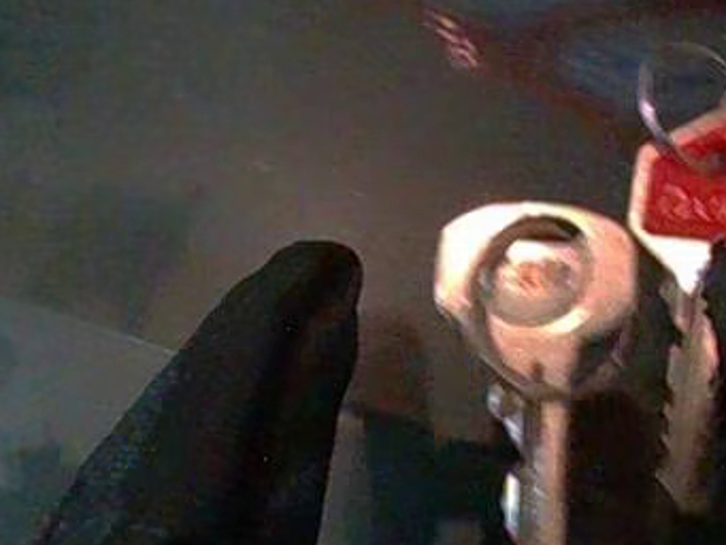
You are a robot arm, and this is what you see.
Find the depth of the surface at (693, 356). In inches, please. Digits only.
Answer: 3.8
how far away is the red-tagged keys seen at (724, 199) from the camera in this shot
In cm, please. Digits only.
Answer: 10.3
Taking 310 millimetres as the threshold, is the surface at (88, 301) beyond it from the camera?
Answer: no
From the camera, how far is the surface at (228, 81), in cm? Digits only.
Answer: 13.3
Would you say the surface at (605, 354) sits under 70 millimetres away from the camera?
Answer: no
